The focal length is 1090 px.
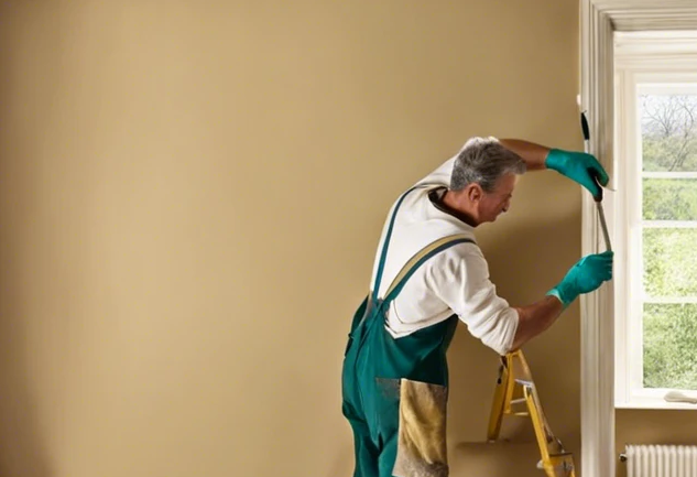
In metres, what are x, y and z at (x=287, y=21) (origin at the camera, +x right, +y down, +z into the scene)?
(-0.24, -0.86, 4.41)

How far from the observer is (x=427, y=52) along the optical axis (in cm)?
433

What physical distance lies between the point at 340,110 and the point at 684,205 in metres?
1.90

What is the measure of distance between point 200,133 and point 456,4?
1.13 m

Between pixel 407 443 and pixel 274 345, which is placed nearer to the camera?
pixel 407 443

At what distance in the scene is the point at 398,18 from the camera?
171 inches

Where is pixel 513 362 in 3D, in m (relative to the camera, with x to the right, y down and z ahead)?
(0.58, 0.44, 3.85)

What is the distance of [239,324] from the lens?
4364 millimetres

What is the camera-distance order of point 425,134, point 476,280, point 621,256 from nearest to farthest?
point 476,280 → point 425,134 → point 621,256

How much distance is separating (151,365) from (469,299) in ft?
5.02

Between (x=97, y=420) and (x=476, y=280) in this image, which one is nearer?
(x=476, y=280)

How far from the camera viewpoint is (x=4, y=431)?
447 centimetres

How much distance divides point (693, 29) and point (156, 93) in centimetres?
210

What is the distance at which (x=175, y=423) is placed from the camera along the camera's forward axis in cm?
438

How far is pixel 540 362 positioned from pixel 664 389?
130cm

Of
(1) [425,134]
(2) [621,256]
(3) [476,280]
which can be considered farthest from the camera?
(2) [621,256]

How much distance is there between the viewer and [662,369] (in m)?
5.21

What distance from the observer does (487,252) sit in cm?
425

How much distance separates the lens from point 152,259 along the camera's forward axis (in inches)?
175

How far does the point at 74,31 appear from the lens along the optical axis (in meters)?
4.53

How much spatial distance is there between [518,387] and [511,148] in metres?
0.89

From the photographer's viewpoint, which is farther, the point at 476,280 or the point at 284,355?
the point at 284,355

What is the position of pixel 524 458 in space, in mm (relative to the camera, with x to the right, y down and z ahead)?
(678, 847, 4174)
